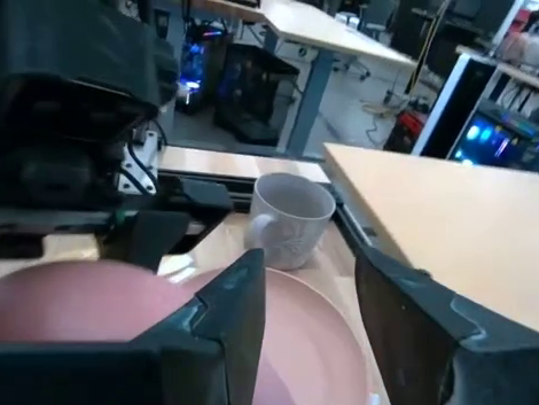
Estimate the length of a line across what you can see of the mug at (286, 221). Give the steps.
True size: about 9.7 cm
Opposite edges: (252, 204), (320, 238)
Apparent size = sqrt((320 - 252)^2 + (238 - 204)^2) = 76 px
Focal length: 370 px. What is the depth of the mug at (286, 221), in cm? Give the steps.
Depth = focal length * true size / apparent size = 370 * 9.7 / 76 = 47.2 cm
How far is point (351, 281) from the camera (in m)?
0.505
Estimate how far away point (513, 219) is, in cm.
83.6
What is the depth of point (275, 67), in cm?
278.9
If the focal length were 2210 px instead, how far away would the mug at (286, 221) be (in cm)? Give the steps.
Depth = focal length * true size / apparent size = 2210 * 9.7 / 76 = 282.1 cm
